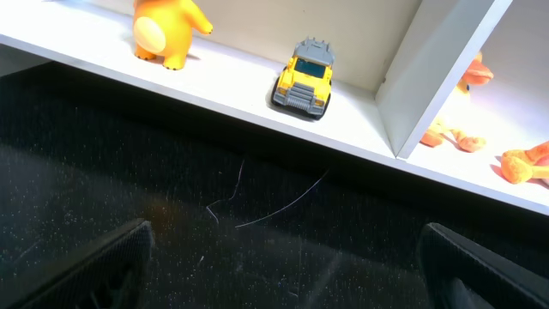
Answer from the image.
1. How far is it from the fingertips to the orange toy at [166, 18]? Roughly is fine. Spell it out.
Thirty centimetres.
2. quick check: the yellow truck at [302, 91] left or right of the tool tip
Right.
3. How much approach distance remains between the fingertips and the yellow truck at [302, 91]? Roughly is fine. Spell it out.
Twenty-two centimetres.
